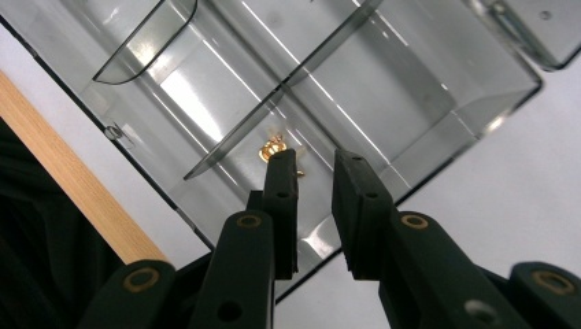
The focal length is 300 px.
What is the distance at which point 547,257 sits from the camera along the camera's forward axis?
143mm

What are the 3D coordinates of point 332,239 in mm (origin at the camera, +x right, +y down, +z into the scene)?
(21, 38, 151)

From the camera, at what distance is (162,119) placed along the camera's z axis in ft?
0.49

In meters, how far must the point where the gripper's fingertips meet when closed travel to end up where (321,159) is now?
0.04

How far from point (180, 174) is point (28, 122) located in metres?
0.10

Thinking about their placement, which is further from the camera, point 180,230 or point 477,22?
point 180,230

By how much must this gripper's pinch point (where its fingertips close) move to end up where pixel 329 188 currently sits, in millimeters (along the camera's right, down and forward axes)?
(11, 5, 35)

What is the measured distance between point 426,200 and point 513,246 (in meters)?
0.05

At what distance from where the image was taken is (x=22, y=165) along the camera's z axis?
0.21m

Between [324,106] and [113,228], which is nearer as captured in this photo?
[324,106]

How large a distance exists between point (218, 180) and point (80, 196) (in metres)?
0.10

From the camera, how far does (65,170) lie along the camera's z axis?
0.18m

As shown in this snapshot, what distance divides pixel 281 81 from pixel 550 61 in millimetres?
98

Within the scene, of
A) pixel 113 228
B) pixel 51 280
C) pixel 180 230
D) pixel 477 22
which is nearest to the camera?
pixel 477 22

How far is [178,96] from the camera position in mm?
147

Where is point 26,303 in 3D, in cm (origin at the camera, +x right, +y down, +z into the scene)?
(-18.3, 9.7, 20.6)

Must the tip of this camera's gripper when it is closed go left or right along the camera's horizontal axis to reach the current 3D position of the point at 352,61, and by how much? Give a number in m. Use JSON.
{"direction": "right", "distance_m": 0.020}

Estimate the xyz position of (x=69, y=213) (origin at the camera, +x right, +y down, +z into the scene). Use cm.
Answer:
(-16.0, 3.5, 21.4)

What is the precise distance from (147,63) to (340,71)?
3.70 inches

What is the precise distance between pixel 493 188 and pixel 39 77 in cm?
23.3

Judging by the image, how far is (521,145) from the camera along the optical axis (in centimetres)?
13.7

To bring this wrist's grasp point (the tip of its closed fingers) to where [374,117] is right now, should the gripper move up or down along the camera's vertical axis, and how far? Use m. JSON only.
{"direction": "up", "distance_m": 0.029}

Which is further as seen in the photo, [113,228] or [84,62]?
[113,228]

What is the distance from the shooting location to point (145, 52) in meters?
0.14

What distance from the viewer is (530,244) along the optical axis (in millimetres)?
143

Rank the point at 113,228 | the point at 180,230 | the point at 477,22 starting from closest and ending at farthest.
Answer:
the point at 477,22
the point at 180,230
the point at 113,228

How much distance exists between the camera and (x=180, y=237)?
158 mm
